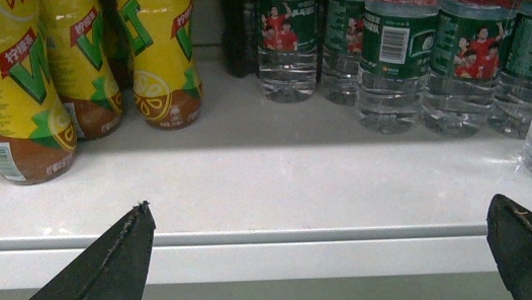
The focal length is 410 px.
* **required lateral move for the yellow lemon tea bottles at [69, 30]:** left
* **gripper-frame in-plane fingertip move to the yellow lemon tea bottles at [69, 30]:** left by 177 millimeters / down by 24 millimeters
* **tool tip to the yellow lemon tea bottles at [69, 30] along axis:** 247 millimeters
